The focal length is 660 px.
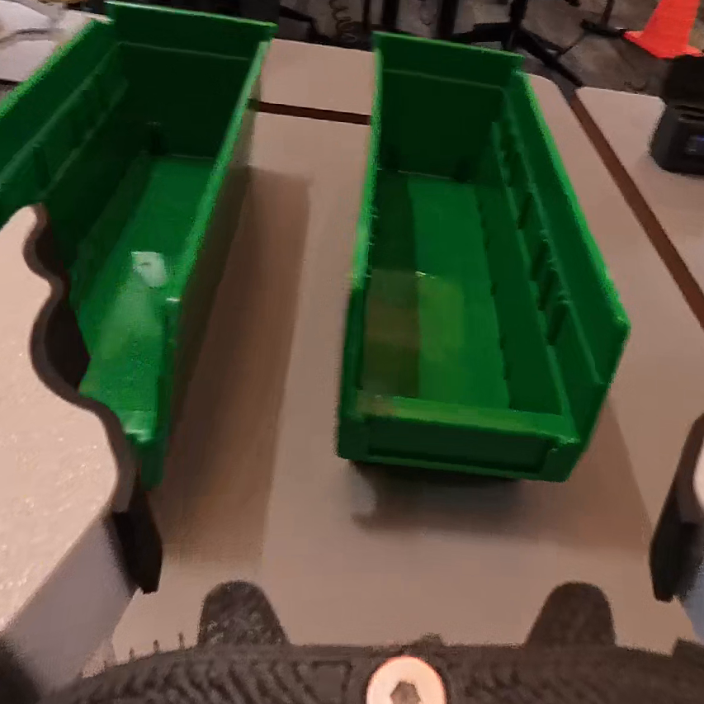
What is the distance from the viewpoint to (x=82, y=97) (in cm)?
36.7

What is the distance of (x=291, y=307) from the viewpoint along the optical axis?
37.7cm

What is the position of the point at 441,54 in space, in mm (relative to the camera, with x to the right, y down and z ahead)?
(64, -210, 430)

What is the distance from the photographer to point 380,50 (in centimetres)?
42.9

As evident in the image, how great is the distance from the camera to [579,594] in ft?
0.213

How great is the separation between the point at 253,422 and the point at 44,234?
0.209 metres

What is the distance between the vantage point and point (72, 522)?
0.073m

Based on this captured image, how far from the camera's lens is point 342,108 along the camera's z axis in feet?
1.843

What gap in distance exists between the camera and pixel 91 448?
3.11 inches

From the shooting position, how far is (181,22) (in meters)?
0.409

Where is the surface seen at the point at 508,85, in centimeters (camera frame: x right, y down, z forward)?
(11.2, -19.0, 43.5)

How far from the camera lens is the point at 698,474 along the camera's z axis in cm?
7.2

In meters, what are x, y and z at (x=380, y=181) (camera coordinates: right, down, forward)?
(0.024, -0.131, 0.478)
